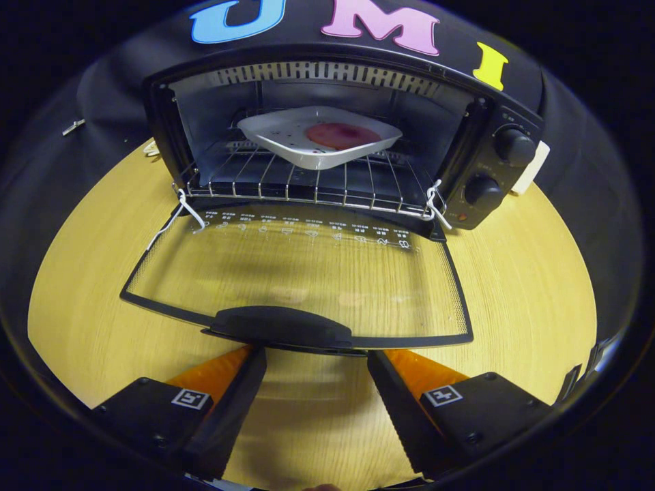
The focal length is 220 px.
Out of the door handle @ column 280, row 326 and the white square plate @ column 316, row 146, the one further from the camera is the white square plate.
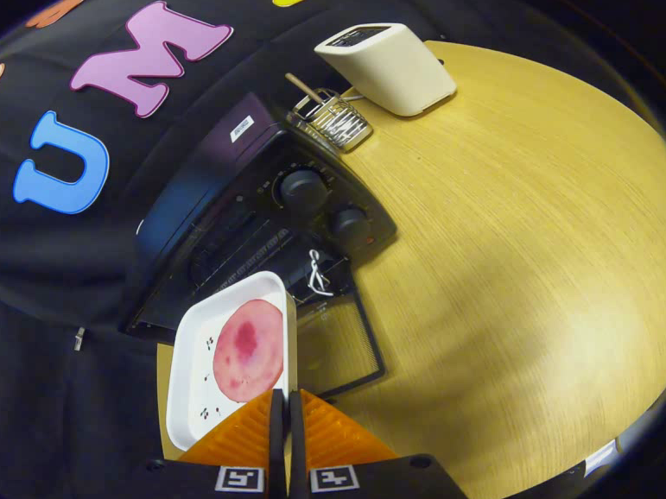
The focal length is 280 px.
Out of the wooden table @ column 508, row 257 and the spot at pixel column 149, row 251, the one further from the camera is the spot at pixel column 149, row 251.
